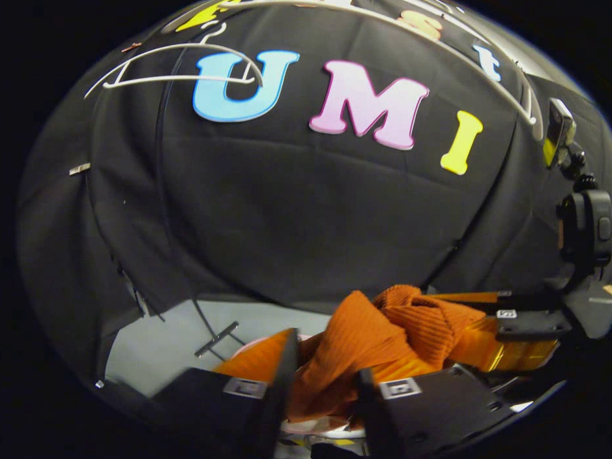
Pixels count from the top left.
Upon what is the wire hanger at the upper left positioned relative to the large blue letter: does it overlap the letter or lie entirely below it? It overlaps the letter
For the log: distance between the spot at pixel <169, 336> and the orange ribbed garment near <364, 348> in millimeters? 1210 mm
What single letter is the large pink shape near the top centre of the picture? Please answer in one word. M
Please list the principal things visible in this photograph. Colourful letters, black fabric, white hangers, orange fabric, gripper fingers
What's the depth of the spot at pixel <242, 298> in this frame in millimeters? 959 mm
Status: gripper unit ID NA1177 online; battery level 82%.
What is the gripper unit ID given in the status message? The gripper unit ID is NA1177.
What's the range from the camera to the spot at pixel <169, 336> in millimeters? 804 mm
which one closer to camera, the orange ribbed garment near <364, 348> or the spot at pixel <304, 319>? The orange ribbed garment near <364, 348>
